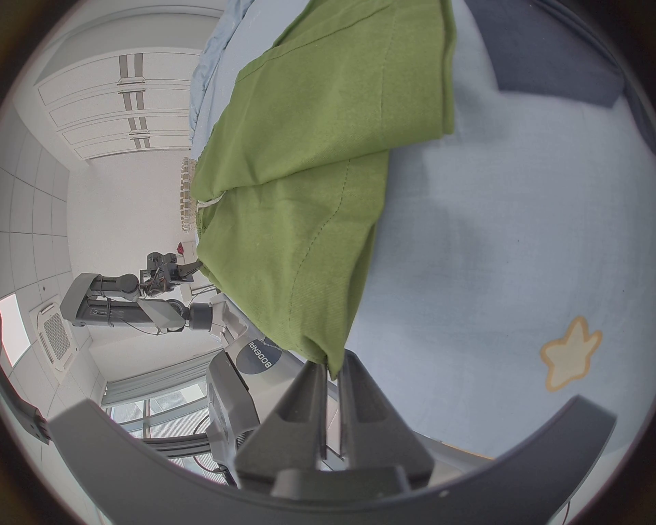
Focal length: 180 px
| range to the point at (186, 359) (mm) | 2483 |
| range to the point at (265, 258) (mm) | 127 |
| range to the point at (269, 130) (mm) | 104 |
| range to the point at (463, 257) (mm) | 66 |
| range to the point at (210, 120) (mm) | 394 |
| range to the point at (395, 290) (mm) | 95 |
